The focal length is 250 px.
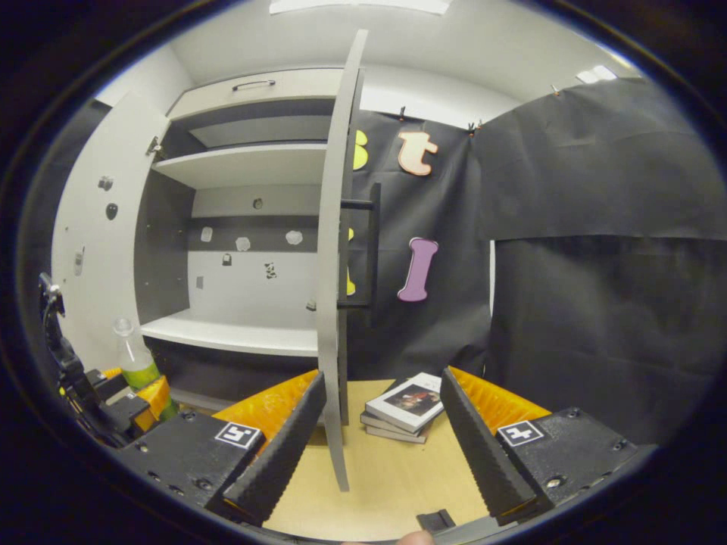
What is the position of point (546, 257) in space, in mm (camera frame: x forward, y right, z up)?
(672, 640, 64)

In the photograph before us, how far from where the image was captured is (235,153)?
40.7 centimetres

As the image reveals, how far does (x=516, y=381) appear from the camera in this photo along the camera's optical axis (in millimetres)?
751

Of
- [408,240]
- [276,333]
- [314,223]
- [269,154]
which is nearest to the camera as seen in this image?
[269,154]

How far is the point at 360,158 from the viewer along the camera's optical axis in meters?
0.950

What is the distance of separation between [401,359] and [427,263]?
558mm

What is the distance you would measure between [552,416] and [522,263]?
90.5 cm

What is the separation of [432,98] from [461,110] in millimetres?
218

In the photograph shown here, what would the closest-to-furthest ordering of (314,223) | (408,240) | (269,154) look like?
1. (269,154)
2. (314,223)
3. (408,240)

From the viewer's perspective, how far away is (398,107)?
102.7 centimetres

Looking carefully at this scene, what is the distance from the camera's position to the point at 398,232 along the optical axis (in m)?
1.037

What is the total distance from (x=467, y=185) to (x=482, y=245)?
14.11 inches

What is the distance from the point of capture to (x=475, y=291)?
1.100m

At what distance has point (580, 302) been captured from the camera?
0.532 m

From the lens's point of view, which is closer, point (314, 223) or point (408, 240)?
point (314, 223)

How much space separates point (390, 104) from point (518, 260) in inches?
44.42

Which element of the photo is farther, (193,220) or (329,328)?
(193,220)

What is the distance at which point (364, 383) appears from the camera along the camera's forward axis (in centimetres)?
98.8

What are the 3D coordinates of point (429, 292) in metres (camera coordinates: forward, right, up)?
(1.099, 0.307, -0.107)

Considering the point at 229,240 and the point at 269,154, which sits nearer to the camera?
the point at 269,154

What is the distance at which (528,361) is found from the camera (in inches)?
27.92

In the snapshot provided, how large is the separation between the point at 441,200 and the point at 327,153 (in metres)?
0.988

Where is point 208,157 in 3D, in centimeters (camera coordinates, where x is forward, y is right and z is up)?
(39.8, -34.8, 28.8)
